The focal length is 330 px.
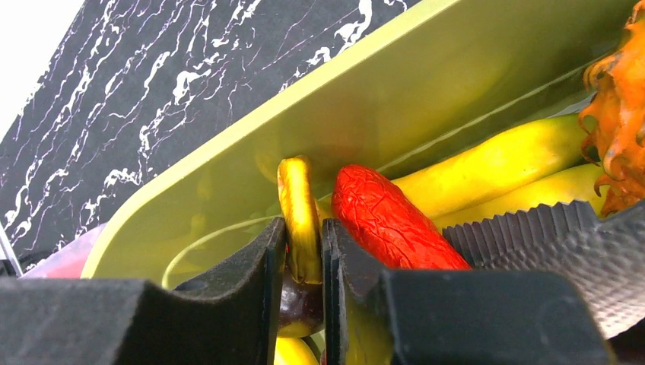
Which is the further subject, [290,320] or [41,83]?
[41,83]

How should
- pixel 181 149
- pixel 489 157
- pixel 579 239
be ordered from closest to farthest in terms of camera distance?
pixel 579 239 < pixel 489 157 < pixel 181 149

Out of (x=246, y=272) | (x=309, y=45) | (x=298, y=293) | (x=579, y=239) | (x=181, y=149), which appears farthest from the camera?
(x=181, y=149)

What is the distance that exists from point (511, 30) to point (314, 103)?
0.256 ft

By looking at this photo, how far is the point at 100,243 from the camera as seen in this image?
0.146 meters

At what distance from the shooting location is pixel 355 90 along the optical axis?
0.396 ft

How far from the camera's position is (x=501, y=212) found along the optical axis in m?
0.158

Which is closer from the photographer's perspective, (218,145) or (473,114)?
(218,145)

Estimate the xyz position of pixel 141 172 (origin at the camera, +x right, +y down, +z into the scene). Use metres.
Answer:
(-0.213, -0.015, 0.384)

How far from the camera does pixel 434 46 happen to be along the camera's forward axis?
0.115m

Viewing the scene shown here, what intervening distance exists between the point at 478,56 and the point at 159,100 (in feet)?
1.194

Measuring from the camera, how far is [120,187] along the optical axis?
39.5 centimetres

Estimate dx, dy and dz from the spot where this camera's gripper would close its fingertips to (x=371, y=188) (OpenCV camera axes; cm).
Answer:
(3.2, -1.6, 0.9)

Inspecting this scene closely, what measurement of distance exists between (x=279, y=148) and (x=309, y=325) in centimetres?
12.5

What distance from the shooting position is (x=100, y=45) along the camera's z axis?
0.444m

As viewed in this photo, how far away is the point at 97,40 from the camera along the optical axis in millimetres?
447

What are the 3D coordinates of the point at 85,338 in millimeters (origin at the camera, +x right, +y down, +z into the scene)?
(-21, 14, 29)

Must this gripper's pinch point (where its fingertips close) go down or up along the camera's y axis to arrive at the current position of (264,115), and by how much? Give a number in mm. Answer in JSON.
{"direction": "up", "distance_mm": 43}

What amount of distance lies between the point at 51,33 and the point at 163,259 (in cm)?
53.4

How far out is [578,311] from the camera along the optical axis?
0.105ft

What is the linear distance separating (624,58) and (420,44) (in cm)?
5.7

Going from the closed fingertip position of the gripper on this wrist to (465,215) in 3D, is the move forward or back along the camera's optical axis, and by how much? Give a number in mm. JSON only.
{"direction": "forward", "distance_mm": 20}

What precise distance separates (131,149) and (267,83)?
0.197 meters

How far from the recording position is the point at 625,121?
0.302ft

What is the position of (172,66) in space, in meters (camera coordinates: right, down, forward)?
(-0.176, -0.140, 0.384)

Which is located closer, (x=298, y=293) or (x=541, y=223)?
(x=541, y=223)

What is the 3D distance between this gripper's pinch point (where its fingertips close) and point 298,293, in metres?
0.070
